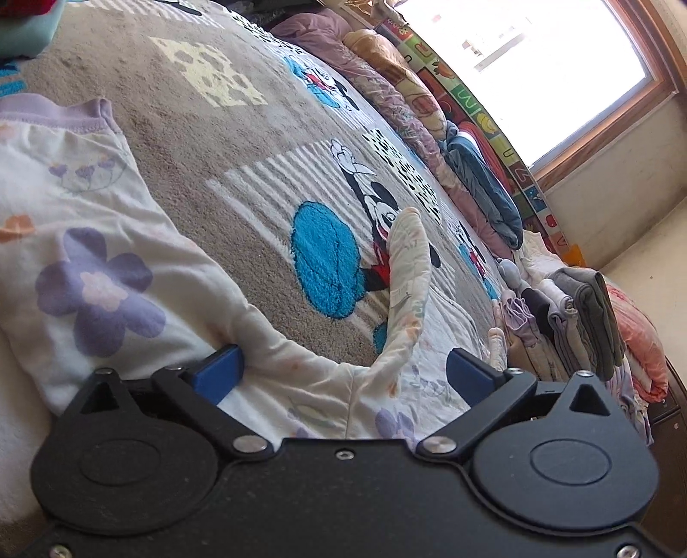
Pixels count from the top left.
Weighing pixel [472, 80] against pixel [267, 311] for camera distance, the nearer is pixel [267, 311].
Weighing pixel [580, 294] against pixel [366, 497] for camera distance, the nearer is pixel [366, 497].
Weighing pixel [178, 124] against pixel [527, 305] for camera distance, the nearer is pixel [178, 124].
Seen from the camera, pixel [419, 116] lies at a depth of 1159 mm.
